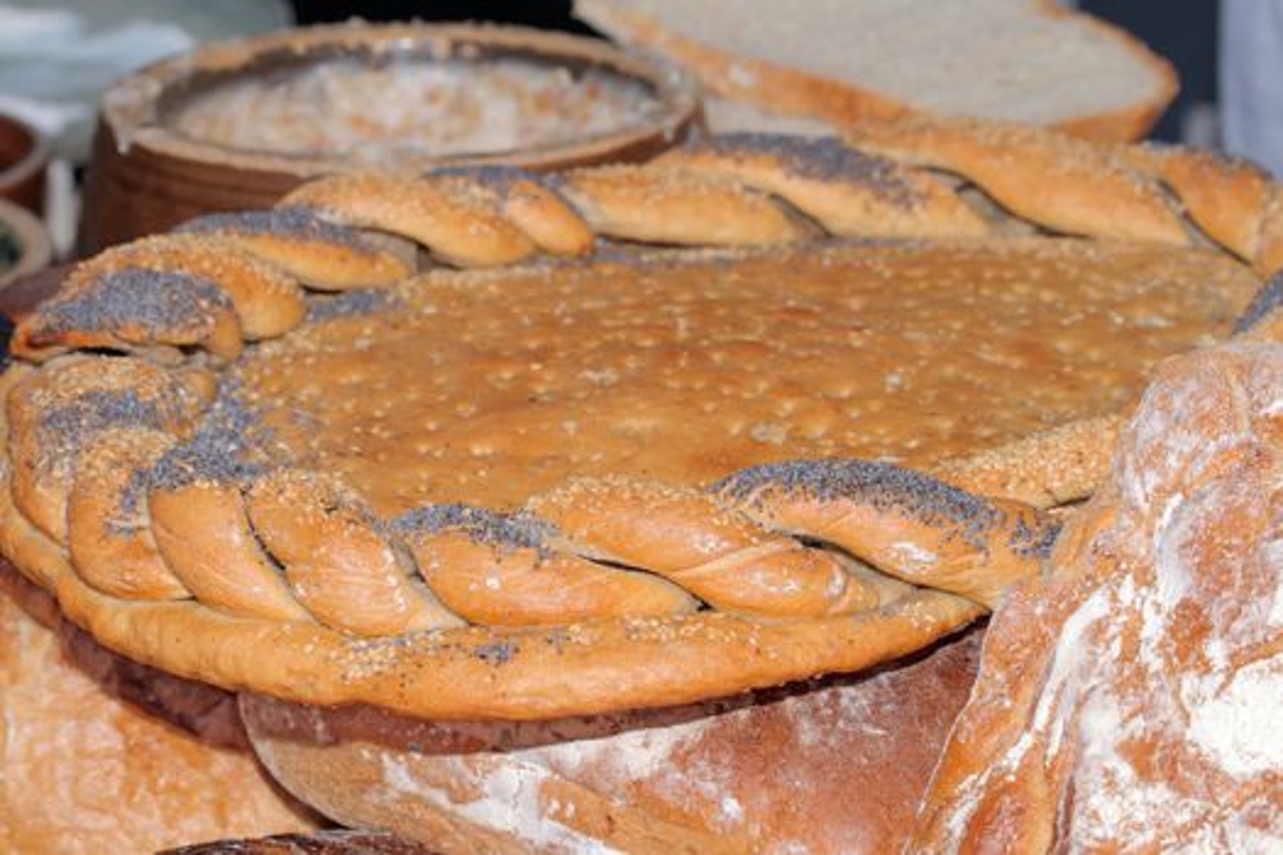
the round wooden bowl @ <240, 181> to the bowl rim @ <441, 40> dist ... 18.4 cm
the bowl rim @ <441, 40> measured length ... 21.4 cm
the round wooden bowl @ <240, 181> actual length ... 20.6 cm
larger camera distance the bowl rim @ <441, 40> or the round wooden bowl @ <240, 181> ... The bowl rim
